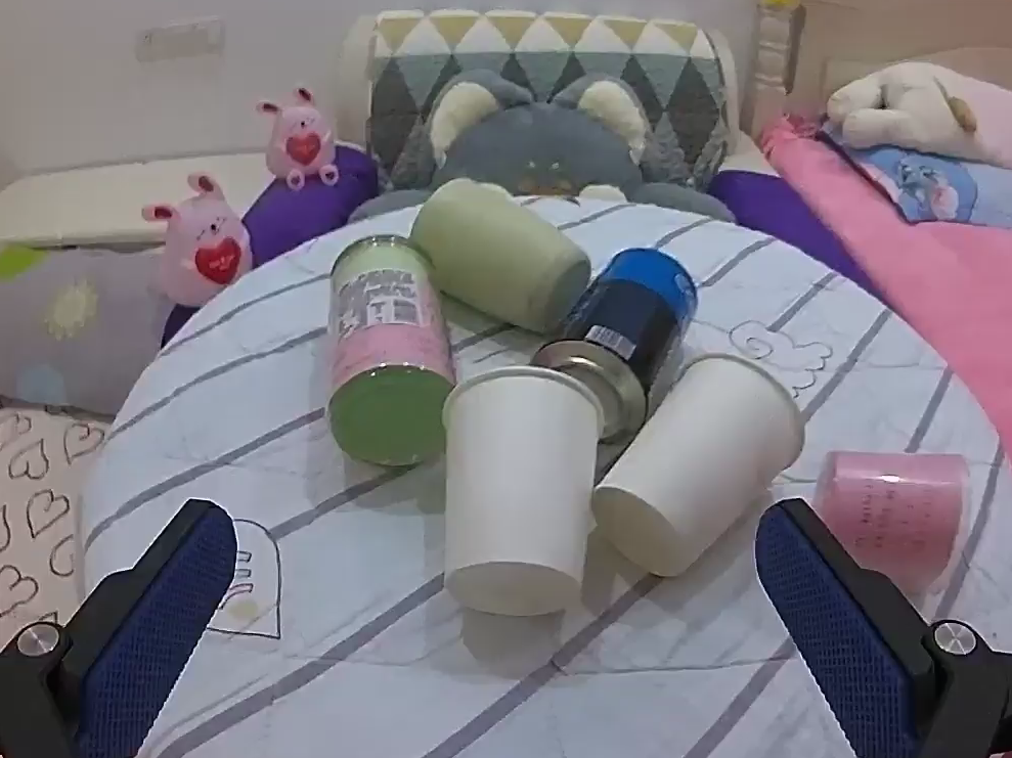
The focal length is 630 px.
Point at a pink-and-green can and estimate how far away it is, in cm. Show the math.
Position in the image: (388, 361)
Edge pixels: (330, 350), (450, 352)
Apparent size = sqrt((450 - 330)^2 + (352 - 350)^2) = 120 px
Physical size ≈ 5.9 cm
Distance = focal length * physical size / apparent size = 630 * 5.9 / 120 = 31.0 cm
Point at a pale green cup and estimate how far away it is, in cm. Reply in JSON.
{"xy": [500, 255], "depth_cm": 38.8}
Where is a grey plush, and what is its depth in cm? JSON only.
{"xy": [536, 152], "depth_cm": 97.8}
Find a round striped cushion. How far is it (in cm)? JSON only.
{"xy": [404, 723], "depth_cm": 20.0}
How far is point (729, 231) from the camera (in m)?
0.526
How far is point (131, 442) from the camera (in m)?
0.313
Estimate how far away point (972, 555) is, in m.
0.240
